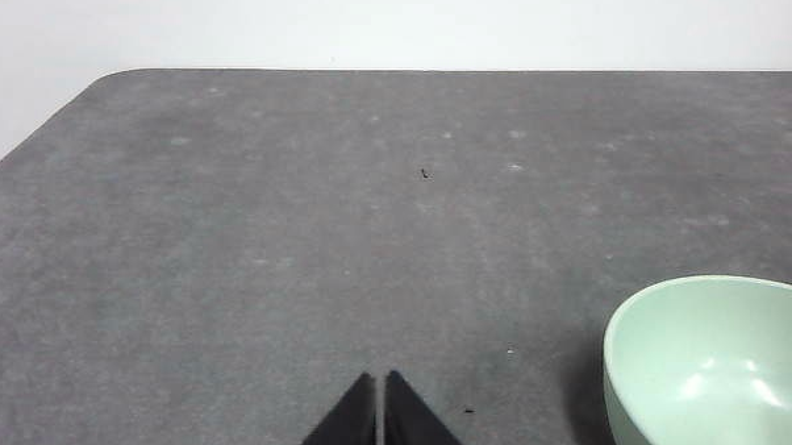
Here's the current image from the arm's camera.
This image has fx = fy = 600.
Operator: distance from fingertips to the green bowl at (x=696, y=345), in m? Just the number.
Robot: 0.205
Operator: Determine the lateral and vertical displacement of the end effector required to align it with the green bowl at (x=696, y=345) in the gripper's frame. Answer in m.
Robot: 0.141 right and 0.066 down
